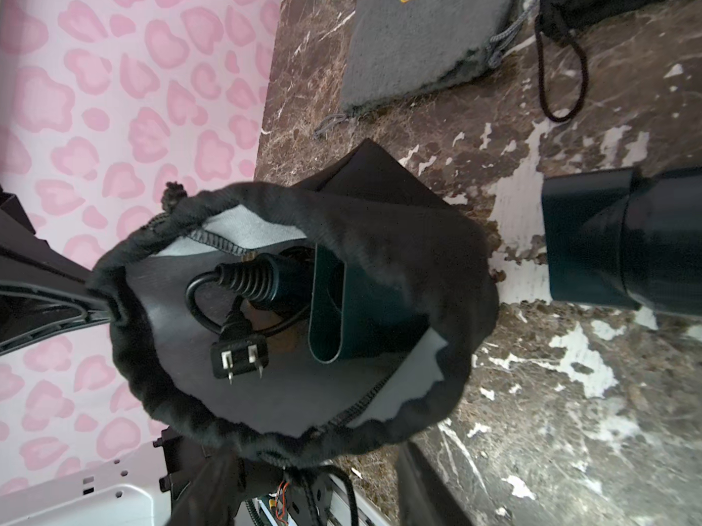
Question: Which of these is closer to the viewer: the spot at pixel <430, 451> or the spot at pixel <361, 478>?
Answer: spot at pixel <430, 451>

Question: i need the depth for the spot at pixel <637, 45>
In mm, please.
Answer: 225

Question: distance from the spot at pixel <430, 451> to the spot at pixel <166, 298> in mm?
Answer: 241

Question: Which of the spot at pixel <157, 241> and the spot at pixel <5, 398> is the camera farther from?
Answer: spot at pixel <5, 398>

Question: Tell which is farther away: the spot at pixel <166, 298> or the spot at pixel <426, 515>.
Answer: spot at pixel <166, 298>

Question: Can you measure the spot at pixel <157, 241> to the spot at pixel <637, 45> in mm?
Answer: 289

